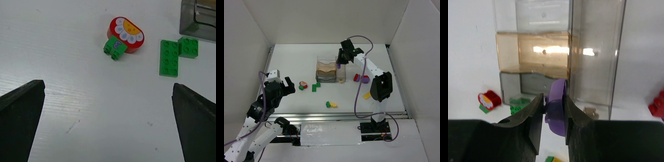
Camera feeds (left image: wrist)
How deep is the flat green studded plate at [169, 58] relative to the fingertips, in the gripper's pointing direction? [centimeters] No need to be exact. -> 19 cm
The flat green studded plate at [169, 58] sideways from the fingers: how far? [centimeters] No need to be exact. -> 10 cm right
